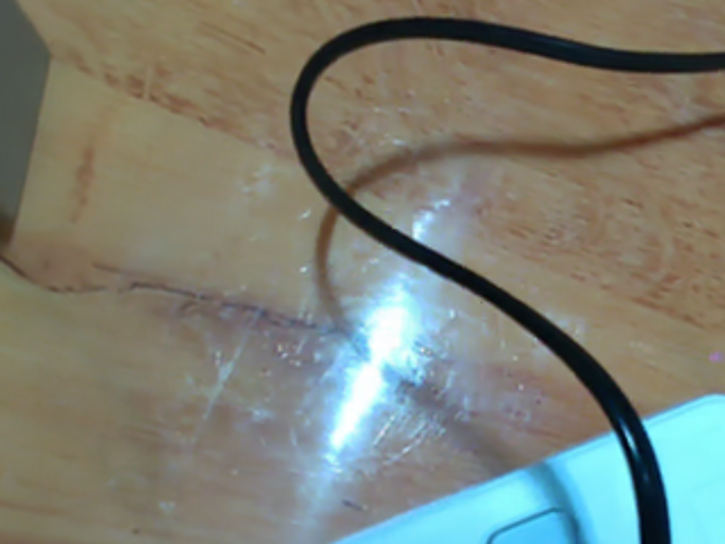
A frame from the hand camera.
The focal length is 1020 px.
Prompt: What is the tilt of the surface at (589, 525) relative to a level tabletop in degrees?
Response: 2

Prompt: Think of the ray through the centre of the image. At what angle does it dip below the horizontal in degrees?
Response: 75

